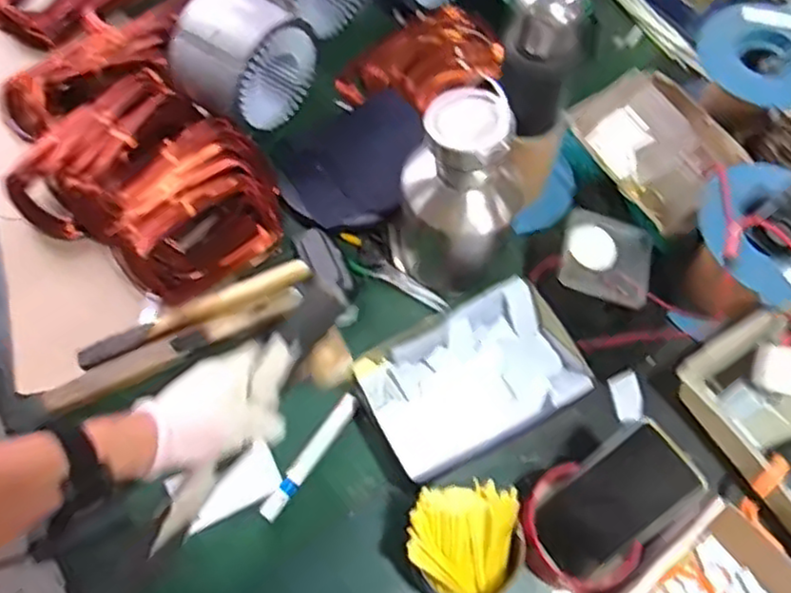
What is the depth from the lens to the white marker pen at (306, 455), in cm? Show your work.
Opposite edges: (354, 397), (264, 519)
Physical size across the line of sight ≈ 15.1 cm
Apparent size = √((354 − 264)² + (519 − 397)²) = 152 px
Focal length ≈ 690 px
Depth = focal length × physical size ÷ apparent size = 690 × 15.1 ÷ 152 = 68.5 cm
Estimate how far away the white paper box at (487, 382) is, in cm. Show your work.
Opposite edges: (391, 447), (573, 349)
Physical size across the line of sight ≈ 21.5 cm
Apparent size = √((573 − 391)² + (447 − 349)²) = 207 px
Depth = focal length × physical size ÷ apparent size = 690 × 21.5 ÷ 207 = 71.7 cm
